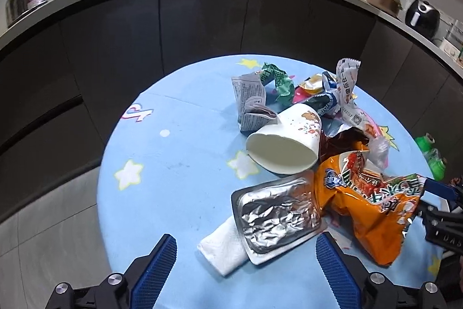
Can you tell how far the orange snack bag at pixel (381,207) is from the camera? 17.4cm.
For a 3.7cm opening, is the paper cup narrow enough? No.
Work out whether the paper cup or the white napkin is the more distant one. The paper cup.
